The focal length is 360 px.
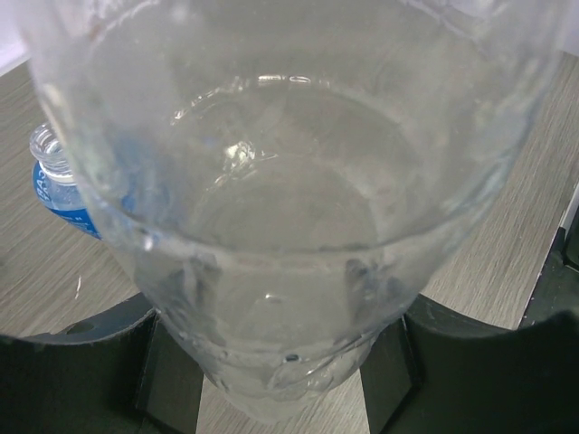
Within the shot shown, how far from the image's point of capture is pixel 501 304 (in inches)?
13.87

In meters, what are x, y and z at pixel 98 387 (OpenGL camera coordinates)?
(-0.033, -0.029, -0.061)

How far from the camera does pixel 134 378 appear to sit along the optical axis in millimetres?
77

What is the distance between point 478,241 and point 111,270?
38.8 centimetres

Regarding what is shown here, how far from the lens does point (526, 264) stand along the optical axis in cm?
37.3

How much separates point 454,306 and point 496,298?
0.05 metres

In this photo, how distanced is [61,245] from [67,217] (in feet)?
0.65

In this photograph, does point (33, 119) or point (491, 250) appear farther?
point (33, 119)

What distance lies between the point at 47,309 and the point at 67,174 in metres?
0.22

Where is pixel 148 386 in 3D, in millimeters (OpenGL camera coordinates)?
(-33, -39, -81)

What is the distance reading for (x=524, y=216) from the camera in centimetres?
40.1

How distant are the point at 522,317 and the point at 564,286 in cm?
6.3

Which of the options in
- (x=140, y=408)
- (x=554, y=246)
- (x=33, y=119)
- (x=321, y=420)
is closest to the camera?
(x=140, y=408)

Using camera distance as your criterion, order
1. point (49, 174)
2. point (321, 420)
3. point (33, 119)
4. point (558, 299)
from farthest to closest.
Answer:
point (33, 119) → point (558, 299) → point (321, 420) → point (49, 174)

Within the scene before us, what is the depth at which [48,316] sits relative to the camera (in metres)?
0.34

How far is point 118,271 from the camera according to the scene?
36.0cm

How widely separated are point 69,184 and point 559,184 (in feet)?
1.65

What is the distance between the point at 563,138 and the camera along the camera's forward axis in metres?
0.46

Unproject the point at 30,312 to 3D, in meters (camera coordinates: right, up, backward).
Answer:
(-0.250, -0.090, -0.338)

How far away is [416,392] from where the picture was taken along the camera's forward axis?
0.07m

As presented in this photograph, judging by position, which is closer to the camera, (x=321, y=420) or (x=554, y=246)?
(x=321, y=420)

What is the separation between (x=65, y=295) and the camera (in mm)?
347
